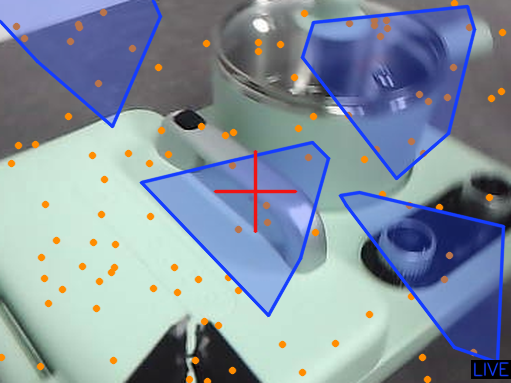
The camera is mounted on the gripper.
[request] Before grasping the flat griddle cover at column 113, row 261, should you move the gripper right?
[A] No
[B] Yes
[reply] A
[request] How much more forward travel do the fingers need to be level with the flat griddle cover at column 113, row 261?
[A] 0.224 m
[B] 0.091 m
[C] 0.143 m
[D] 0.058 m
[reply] A
